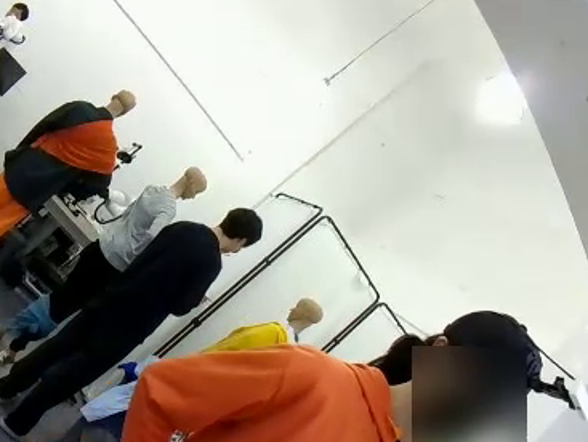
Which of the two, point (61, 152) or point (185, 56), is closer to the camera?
point (61, 152)

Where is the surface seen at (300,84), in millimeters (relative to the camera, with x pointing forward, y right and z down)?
(6254, 92, -1501)

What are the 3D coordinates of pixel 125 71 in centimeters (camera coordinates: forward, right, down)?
(573.3, -170.2, -159.0)

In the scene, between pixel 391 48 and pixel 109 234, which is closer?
pixel 109 234

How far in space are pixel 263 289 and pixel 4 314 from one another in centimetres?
190.3

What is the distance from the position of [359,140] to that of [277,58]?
4.298 feet

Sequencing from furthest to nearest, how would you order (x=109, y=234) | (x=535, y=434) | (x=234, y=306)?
1. (x=234, y=306)
2. (x=109, y=234)
3. (x=535, y=434)

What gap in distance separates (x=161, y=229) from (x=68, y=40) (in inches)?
133.37

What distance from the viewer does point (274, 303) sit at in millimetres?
4148

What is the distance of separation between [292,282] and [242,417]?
10.717 ft

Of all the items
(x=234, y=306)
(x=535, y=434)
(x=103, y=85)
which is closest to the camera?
(x=535, y=434)

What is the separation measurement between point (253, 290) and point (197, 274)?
121.2 cm

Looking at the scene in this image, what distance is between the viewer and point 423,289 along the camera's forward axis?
4.87 meters

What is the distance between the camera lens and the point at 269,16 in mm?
5984

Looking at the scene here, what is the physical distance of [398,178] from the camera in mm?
6648

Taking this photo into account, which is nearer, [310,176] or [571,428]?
[571,428]

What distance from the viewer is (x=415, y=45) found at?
650.5 cm

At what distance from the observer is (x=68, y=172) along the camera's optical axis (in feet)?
10.79

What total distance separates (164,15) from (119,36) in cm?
51.0

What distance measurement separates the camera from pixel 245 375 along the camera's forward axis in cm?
87.3

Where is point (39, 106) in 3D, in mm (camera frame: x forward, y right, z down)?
(5561, -2602, -1252)

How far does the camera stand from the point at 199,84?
5.94 meters

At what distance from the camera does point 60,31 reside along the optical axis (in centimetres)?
544.4
